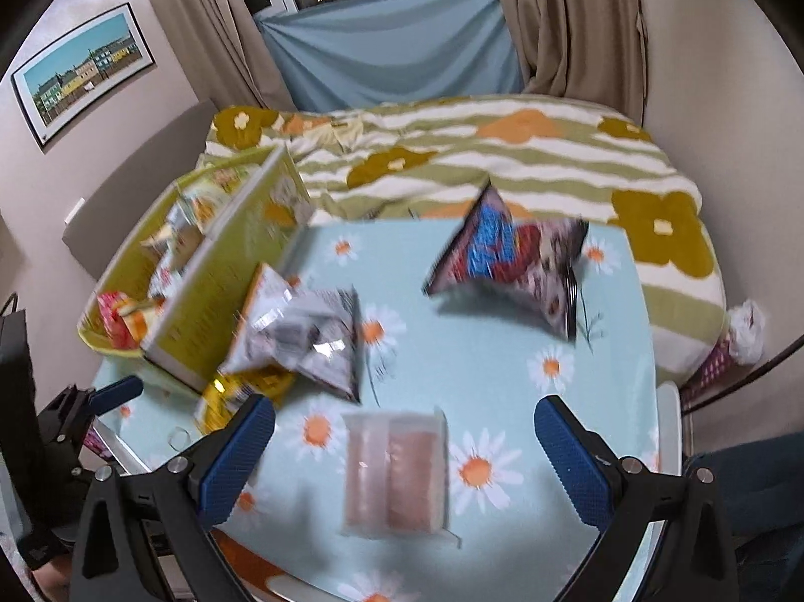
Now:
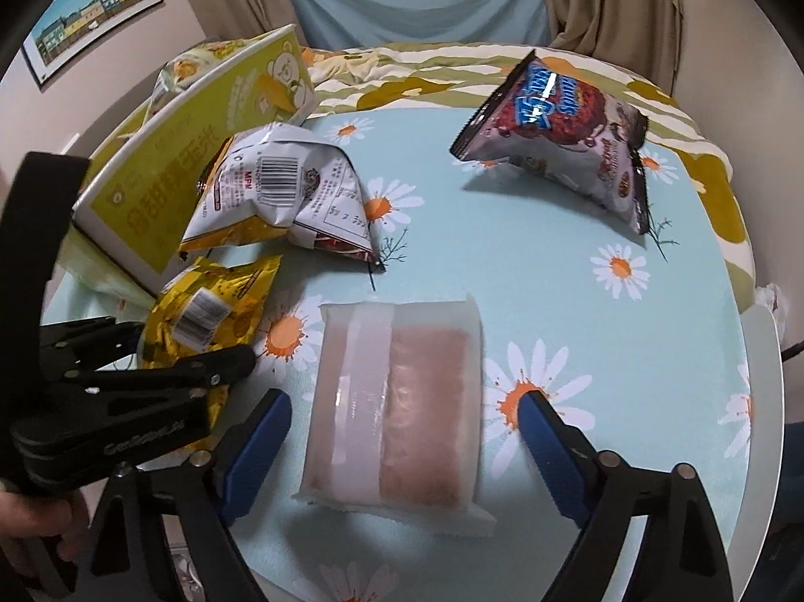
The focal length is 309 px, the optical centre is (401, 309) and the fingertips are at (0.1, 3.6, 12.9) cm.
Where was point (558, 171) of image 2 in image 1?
[506, 293]
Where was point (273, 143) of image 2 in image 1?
[284, 314]
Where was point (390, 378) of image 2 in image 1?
[389, 461]
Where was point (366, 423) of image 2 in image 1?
[377, 488]
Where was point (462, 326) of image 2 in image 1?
[431, 429]
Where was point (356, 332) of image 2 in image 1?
[367, 437]
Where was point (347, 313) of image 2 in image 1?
[360, 423]
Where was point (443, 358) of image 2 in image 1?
[420, 449]
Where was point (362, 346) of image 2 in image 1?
[372, 444]
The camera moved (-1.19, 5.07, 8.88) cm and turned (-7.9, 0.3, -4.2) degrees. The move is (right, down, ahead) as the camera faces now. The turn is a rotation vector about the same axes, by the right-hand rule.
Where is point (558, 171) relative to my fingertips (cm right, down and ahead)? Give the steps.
Same point in image 1: (506, 293)
Lens distortion: too large to triangulate
Depth by eye ≈ 17.1 cm
Right of the camera ≈ 10.4 cm
Down from the camera ≈ -9.2 cm
From the fingertips = (right, down, depth) - fingertips = (10.4, -9.2, 17.1) - (0.1, 3.6, 12.9) = (10.3, -12.8, 4.2) cm
Between the fingers? no
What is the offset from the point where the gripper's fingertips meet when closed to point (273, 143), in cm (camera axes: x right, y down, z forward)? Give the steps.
Same point in image 1: (284, 314)
Lens distortion: too large to triangulate
Depth by eye ≈ 14.7 cm
Right of the camera ≈ -7.3 cm
Down from the camera ≈ -9.5 cm
From the fingertips = (right, down, depth) - fingertips = (-7.3, -9.5, 14.7) - (0.1, 3.6, 12.9) = (-7.4, -13.1, 1.8) cm
Between the fingers? no
